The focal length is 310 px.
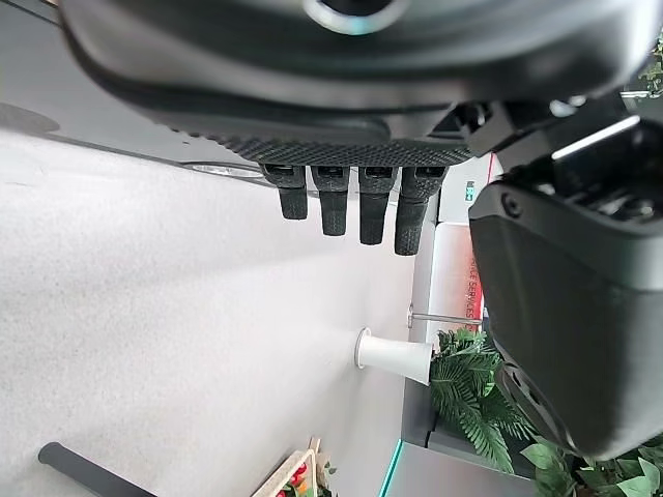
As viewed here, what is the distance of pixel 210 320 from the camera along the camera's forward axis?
2.662 ft

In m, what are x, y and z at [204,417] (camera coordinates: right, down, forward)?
(-0.367, 0.408, 0.811)

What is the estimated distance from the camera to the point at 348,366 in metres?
1.675

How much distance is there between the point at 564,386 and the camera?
67 mm

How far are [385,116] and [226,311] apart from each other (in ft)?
2.919

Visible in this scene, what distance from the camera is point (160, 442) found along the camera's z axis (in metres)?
0.694

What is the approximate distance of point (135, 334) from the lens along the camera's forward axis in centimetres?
62.9

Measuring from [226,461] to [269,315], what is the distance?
428mm

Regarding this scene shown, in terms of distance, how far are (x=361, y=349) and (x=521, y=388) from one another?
5.947ft

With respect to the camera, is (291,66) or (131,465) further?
(131,465)

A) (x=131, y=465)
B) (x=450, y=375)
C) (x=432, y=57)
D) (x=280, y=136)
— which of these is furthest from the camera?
(x=450, y=375)

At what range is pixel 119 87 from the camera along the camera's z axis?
0.167ft

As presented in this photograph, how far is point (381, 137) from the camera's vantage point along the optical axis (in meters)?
0.061

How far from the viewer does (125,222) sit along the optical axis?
1.987 feet

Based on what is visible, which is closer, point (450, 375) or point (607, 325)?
point (607, 325)

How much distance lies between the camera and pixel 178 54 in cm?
4.6

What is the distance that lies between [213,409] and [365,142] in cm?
95.6

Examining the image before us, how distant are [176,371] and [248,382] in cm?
28.1

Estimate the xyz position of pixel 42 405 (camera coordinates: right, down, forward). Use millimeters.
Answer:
(-480, 230, 488)

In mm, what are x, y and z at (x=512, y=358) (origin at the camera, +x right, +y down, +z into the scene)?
(43, 26, 82)

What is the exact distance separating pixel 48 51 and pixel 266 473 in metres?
1.263

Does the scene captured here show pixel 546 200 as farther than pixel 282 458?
No

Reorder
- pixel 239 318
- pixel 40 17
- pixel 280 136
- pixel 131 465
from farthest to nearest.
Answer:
pixel 239 318, pixel 131 465, pixel 40 17, pixel 280 136
